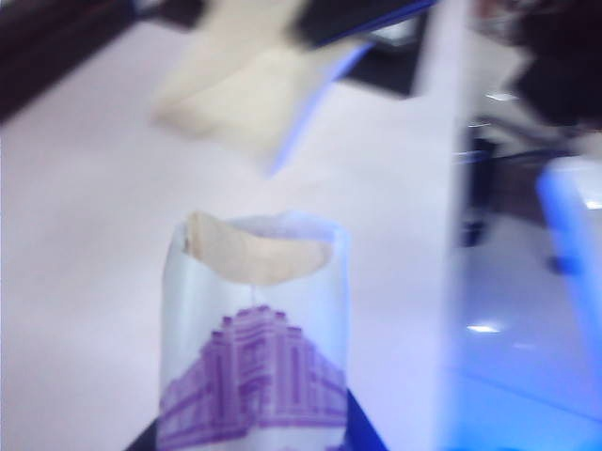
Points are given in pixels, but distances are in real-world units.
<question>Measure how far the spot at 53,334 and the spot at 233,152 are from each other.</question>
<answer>around 16.3 centimetres</answer>
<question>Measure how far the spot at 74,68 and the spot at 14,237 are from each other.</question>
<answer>around 16.7 centimetres</answer>
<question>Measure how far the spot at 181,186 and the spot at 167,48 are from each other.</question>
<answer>around 16.9 centimetres</answer>
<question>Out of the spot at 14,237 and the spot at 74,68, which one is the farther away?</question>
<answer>the spot at 74,68</answer>
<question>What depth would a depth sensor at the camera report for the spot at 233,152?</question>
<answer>around 31.2 centimetres</answer>
